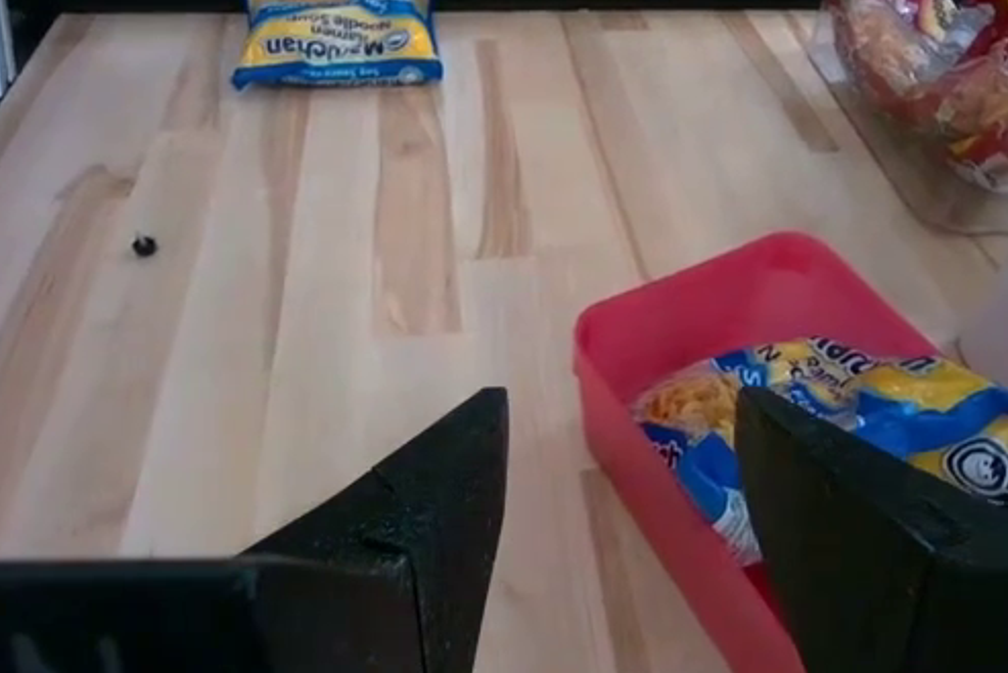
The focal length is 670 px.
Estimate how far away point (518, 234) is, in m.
0.37
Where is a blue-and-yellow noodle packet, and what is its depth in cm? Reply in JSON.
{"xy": [340, 27], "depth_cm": 45.0}
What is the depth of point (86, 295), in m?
0.32
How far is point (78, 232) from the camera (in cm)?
34.8
